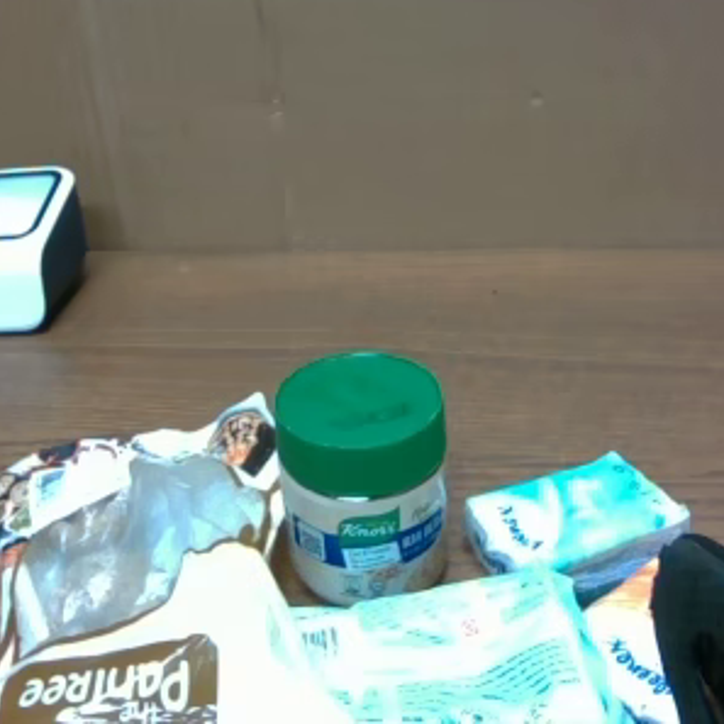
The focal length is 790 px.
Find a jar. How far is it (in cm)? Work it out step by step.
Pixel: (359, 405)
Opposite edges: (354, 355), (376, 596)
Apparent size = √((376 - 354)² + (596 - 355)²) = 242 px
Actual size ≈ 9.2 cm
Depth = focal length · actual size / apparent size = 790 · 9.2 / 242 = 30.0 cm
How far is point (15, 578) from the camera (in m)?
0.325
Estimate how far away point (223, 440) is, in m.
0.390
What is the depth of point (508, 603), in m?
0.271
